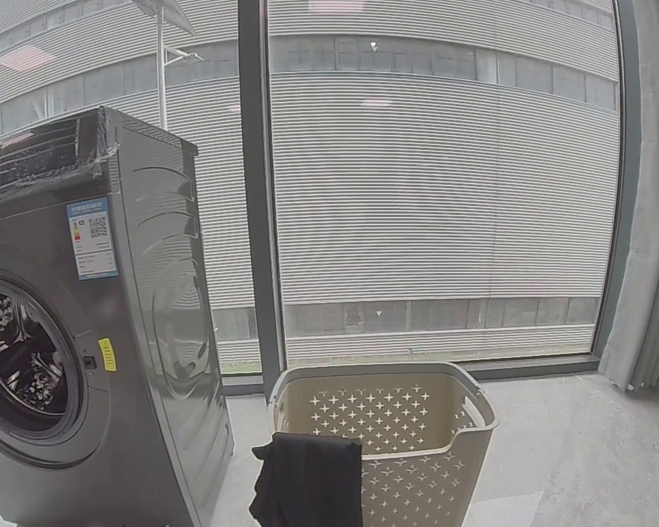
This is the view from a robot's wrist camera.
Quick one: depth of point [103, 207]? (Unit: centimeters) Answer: 44.8 centimeters.
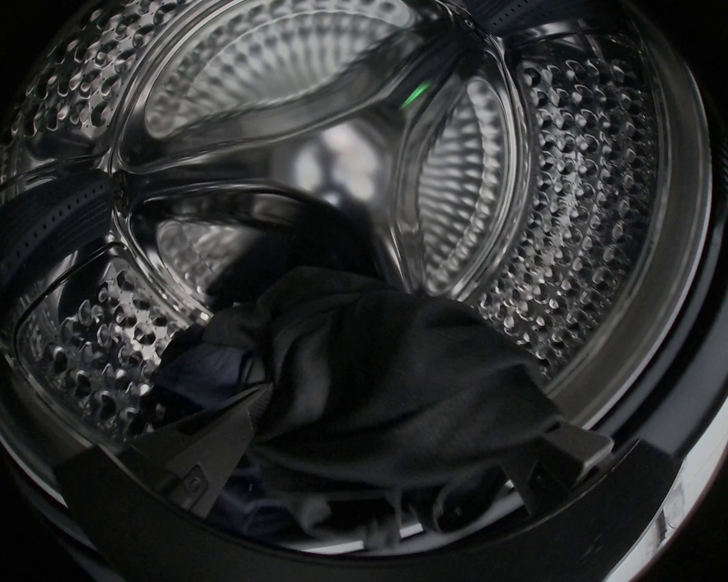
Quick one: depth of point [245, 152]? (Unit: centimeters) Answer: 11.8 centimeters.
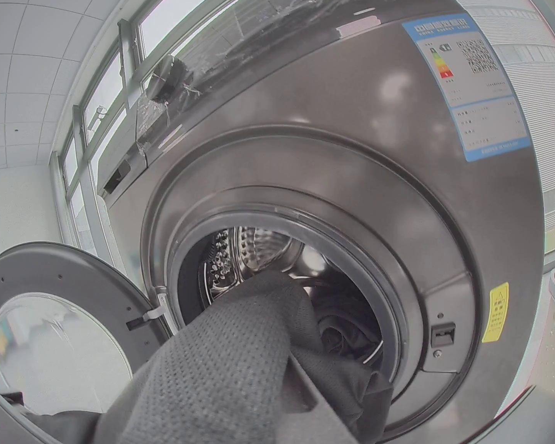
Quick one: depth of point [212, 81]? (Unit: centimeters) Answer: 16.1 centimeters.
